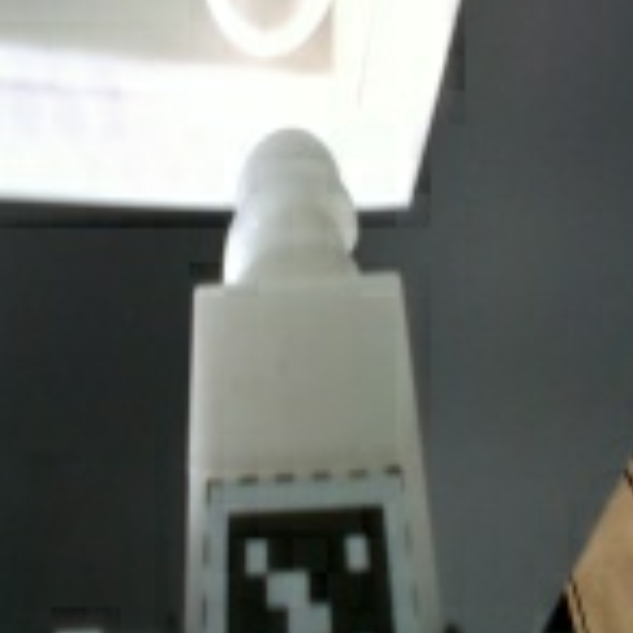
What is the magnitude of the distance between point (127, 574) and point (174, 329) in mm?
99

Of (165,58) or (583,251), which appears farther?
(583,251)

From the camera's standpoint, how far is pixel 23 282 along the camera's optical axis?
0.222 metres

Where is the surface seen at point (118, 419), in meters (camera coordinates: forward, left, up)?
(0.261, 0.077, -0.023)

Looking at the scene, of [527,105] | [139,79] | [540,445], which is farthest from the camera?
[540,445]

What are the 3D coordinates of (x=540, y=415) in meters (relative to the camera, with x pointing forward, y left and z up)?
(0.300, -0.095, -0.024)

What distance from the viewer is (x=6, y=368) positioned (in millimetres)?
239

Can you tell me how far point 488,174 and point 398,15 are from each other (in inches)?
3.12

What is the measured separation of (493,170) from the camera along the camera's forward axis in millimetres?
233

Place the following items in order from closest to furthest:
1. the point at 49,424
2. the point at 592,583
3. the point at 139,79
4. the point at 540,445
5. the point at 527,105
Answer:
the point at 139,79 → the point at 527,105 → the point at 49,424 → the point at 540,445 → the point at 592,583

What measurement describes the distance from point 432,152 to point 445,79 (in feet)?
0.054

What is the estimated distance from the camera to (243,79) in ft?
0.546

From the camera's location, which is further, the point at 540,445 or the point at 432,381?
the point at 540,445

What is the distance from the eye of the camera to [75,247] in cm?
22.0

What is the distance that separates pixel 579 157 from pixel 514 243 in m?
0.027

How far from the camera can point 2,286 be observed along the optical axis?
221 millimetres

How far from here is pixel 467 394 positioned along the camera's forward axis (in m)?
0.286

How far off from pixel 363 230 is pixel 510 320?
0.069m

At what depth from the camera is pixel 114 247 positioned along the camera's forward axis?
0.222 m

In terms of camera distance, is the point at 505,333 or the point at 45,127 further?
the point at 505,333

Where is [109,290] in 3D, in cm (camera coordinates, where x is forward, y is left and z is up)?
(23.0, 7.1, 0.5)

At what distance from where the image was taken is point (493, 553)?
0.348 m

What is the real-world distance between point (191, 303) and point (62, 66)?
0.089 m
